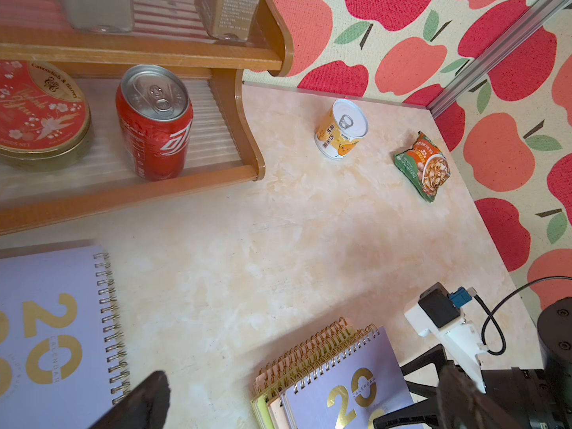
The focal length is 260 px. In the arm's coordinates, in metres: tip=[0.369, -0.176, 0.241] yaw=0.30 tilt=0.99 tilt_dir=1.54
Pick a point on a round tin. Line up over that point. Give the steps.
Round tin: at (18, 107)
Going straight down, the gripper lands at: (205, 371)
Error right in the picture ≈ -0.205 m
Error up in the picture ≈ 0.211 m
Picture right, in the arm's axes = (cos(yaw), sin(yaw)) = (cos(0.30), sin(0.30)) = (0.955, 0.296)
Picture up, in the arm's axes = (-sin(yaw), cos(yaw)) = (-0.296, 0.955)
Move = error right * picture right + error up * picture up = -0.205 * (0.955, 0.296) + 0.211 * (-0.296, 0.955) = (-0.258, 0.141) m
Goal = tip + move = (0.369, -0.176) + (-0.258, 0.141) = (0.111, -0.035) m
Distance to move = sqrt((-0.258)^2 + 0.141^2) = 0.294 m
Already lined up (within 0.02 m)? 0.294 >= 0.02, so no
